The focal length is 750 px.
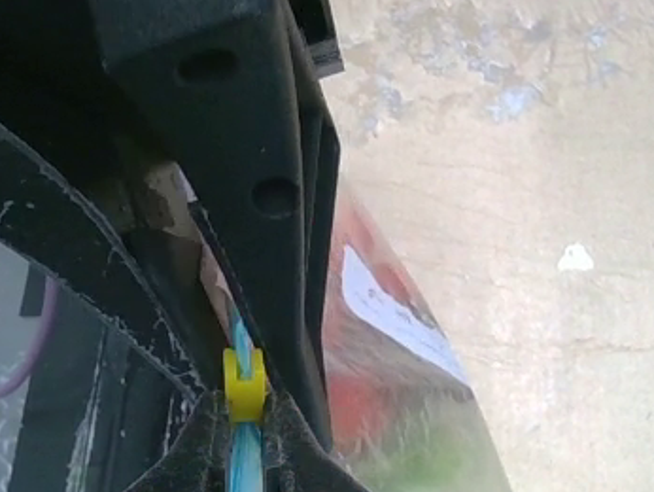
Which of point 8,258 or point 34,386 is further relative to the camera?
point 8,258

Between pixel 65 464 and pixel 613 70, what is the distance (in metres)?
0.40

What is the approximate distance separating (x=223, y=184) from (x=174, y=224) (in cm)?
3.8

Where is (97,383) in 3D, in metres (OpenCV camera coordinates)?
(-0.141, 0.084, 0.440)

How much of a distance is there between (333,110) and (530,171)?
0.433 feet

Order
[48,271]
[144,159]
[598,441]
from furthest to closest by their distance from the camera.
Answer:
[598,441] > [144,159] > [48,271]

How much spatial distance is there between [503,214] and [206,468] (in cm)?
36.4

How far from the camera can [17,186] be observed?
0.11m

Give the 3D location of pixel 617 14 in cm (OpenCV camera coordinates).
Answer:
(17.3, -13.8, 48.1)

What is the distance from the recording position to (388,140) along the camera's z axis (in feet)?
1.57

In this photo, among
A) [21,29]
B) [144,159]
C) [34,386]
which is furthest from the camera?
[34,386]

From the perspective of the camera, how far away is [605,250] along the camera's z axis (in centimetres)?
41.6

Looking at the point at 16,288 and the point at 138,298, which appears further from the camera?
the point at 16,288

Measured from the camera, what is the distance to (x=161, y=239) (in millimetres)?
142

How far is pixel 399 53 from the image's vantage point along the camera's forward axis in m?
0.51

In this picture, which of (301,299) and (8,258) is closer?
(301,299)

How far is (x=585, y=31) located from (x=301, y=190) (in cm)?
40.7

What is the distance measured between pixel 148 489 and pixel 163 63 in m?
0.05

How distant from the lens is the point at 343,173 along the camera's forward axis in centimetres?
47.1

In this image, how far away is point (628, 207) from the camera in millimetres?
424

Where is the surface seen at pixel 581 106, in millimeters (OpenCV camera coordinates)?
(147, -80, 458)

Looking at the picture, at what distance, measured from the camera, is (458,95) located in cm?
48.2

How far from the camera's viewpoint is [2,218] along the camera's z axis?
11.4 centimetres
